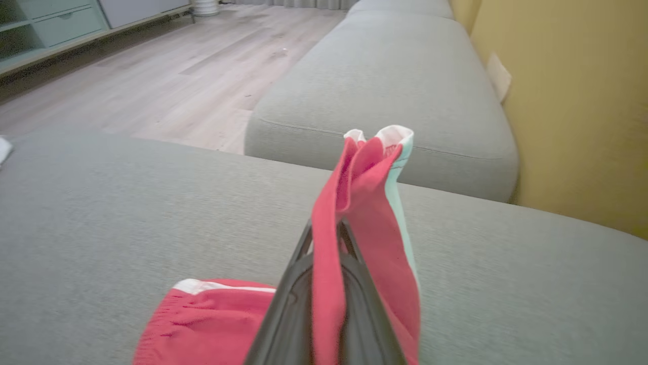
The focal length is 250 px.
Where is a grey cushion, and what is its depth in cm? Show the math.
Location: (390, 71)
Edge pixels: (285, 75), (504, 115)
Span in pixels = √((504 - 285)² + (115 - 75)²) = 223 px
Physical span ≈ 50.3 cm
Depth = focal length · physical span / span in pixels = 250 · 50.3 / 223 = 56.4 cm
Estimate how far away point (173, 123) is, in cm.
113.7
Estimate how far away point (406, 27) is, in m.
0.912
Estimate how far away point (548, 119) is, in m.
0.429
